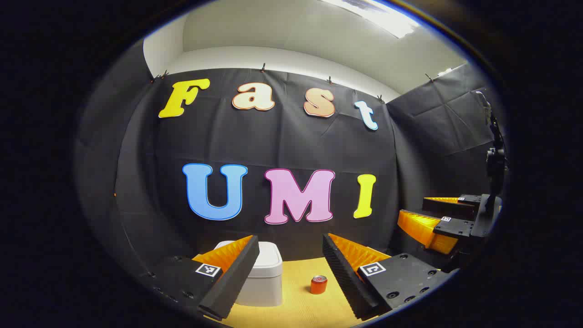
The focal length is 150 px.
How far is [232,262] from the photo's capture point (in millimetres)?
82

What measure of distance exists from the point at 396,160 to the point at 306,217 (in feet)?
2.61

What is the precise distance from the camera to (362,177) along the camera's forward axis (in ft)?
2.58

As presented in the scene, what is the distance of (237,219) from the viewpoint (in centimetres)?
64.1

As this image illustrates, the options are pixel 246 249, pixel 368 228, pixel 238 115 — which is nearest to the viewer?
pixel 246 249

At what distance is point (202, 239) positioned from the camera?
59.3 centimetres

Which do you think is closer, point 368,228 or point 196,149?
point 196,149

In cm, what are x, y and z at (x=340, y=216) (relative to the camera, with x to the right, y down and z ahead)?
(26.9, 30.5, 74.5)

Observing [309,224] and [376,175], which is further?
[376,175]

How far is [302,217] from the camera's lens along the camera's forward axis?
0.70 m

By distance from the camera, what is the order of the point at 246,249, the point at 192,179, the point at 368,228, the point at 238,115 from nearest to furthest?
the point at 246,249 → the point at 192,179 → the point at 238,115 → the point at 368,228

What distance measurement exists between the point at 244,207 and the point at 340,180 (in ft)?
1.72

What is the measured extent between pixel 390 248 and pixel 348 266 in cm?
121.2

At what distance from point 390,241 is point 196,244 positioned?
4.312ft

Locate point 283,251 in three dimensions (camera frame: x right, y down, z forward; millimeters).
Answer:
(-46, 519, 682)

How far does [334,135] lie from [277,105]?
377 millimetres

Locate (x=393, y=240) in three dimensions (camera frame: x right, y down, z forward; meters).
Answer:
(0.782, 0.631, 0.786)

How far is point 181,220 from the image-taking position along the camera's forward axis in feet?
1.85

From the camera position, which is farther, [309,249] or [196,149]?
[309,249]

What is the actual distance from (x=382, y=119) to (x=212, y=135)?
116.1 centimetres

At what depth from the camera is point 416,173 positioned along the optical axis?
748mm

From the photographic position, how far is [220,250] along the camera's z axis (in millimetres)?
97

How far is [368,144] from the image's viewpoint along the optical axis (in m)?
0.84
